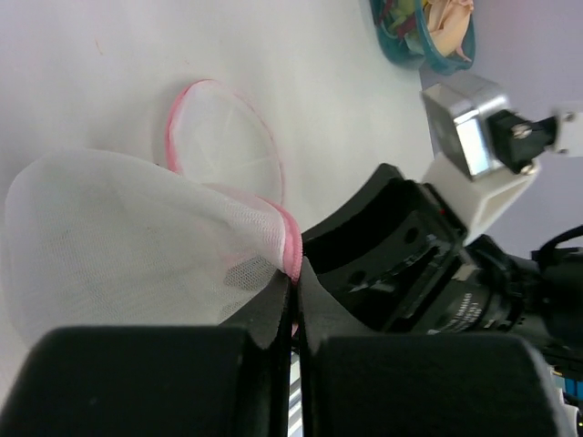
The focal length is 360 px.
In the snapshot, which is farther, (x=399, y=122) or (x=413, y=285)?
(x=399, y=122)

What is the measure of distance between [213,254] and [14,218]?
0.522 feet

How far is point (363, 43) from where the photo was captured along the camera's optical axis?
0.54 m

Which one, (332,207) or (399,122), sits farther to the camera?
(399,122)

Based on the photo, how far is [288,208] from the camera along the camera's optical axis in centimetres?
40.3

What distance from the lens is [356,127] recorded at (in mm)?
513

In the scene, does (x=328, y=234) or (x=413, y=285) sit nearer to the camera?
(x=413, y=285)

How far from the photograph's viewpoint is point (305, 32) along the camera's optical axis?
1.455 feet

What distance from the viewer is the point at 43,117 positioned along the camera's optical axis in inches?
9.46

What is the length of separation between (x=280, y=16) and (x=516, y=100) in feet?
1.55

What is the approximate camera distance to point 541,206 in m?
0.66

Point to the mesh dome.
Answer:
[119, 247]

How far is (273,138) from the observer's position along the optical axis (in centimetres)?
39.4

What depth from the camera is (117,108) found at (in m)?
0.28

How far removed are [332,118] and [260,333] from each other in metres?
0.43

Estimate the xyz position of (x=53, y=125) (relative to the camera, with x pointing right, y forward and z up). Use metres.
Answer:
(-0.168, 0.244, 0.066)

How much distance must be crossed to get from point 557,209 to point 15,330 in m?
0.78

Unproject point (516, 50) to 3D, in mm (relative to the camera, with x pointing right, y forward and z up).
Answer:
(385, 617, 297)
